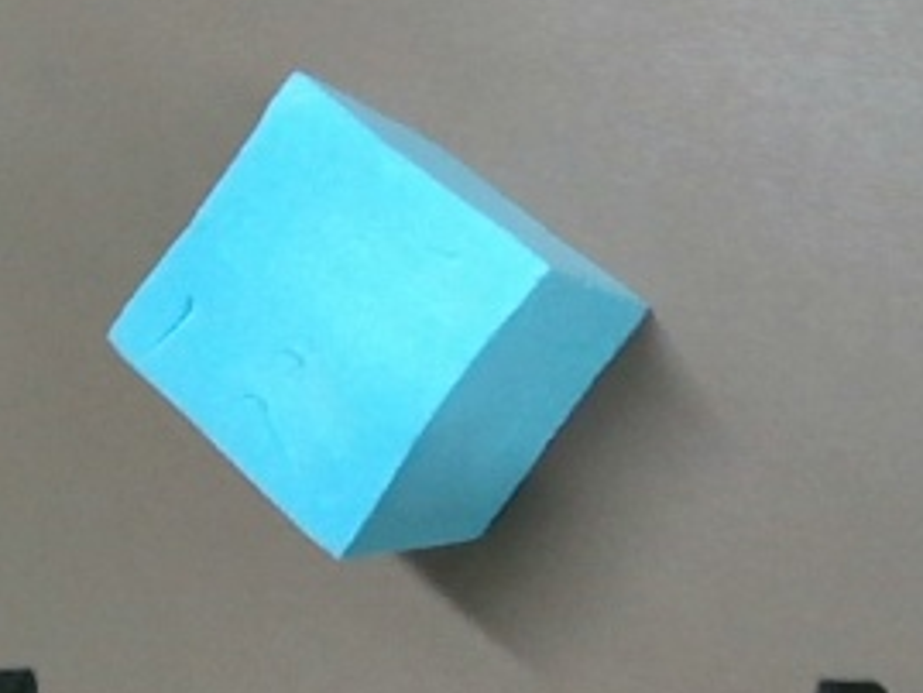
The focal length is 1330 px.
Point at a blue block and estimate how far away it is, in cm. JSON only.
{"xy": [375, 337], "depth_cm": 22.0}
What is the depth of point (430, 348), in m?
0.22
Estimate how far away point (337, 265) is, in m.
0.23
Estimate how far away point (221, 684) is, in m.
0.29
